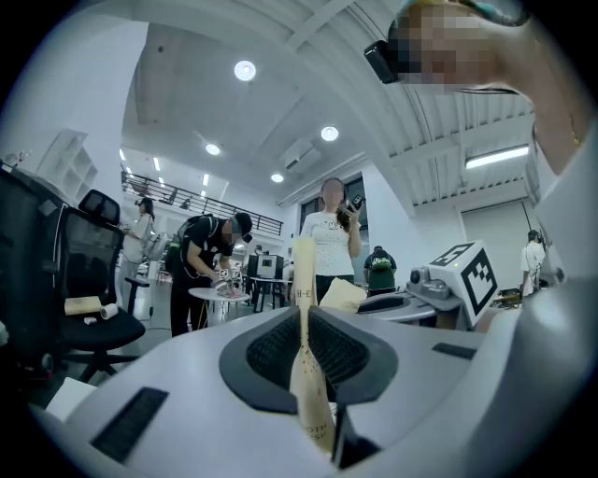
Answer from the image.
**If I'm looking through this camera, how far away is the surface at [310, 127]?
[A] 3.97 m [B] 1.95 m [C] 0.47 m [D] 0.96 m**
[A] 3.97 m

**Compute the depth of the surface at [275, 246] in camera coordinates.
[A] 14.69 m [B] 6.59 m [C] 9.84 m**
[B] 6.59 m

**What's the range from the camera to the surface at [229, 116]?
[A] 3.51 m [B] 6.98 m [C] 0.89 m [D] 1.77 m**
[A] 3.51 m

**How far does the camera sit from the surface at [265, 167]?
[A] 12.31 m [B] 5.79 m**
[B] 5.79 m

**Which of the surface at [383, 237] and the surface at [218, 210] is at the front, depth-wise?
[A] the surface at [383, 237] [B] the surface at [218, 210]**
[A] the surface at [383, 237]

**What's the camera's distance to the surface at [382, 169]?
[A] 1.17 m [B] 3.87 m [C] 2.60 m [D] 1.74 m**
[D] 1.74 m

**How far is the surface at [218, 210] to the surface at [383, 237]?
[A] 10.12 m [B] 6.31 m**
[B] 6.31 m

